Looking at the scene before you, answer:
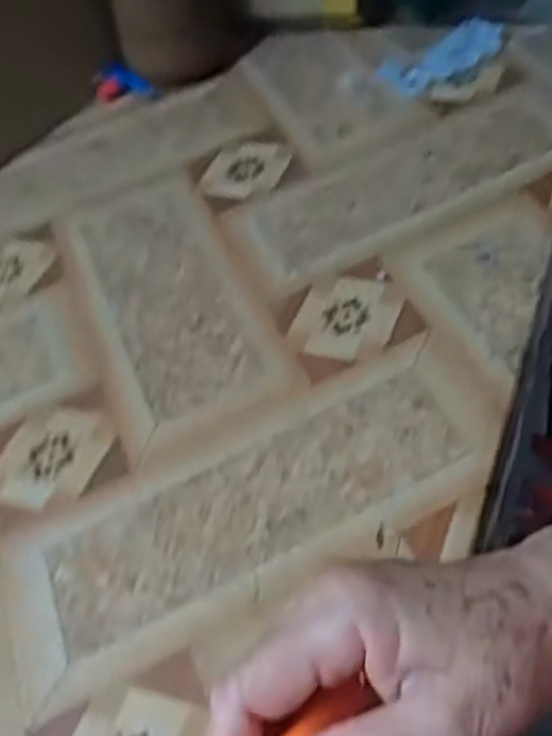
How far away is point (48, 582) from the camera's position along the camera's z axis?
378 millimetres

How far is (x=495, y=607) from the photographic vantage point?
236 mm

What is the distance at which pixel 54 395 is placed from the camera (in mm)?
472

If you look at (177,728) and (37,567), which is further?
(37,567)

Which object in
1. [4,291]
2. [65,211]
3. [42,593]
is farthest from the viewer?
[65,211]

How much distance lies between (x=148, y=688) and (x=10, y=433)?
18.2 cm

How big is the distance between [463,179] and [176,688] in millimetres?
375

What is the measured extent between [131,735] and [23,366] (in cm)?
24.9

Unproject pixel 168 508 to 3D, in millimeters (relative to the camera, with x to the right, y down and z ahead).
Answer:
(-51, 68, 396)

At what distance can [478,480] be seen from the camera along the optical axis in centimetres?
37.1

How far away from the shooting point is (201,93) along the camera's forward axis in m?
0.698

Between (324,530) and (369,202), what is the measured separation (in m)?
0.269

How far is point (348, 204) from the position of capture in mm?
561

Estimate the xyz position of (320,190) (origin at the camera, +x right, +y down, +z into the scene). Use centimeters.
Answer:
(3.1, -11.8, 58.7)

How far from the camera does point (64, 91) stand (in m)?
0.701

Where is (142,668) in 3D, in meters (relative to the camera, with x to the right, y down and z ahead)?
(-0.055, 0.125, 0.334)

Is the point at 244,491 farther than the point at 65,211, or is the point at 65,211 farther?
the point at 65,211

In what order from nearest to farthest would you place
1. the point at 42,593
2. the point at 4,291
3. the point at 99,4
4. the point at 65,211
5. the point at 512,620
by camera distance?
the point at 512,620 < the point at 42,593 < the point at 4,291 < the point at 65,211 < the point at 99,4

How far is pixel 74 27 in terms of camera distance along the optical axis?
0.714 metres

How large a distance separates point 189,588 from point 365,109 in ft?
1.475

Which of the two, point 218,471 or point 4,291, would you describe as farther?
point 4,291

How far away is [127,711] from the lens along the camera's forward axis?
1.055 feet

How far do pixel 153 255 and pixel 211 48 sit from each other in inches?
11.02
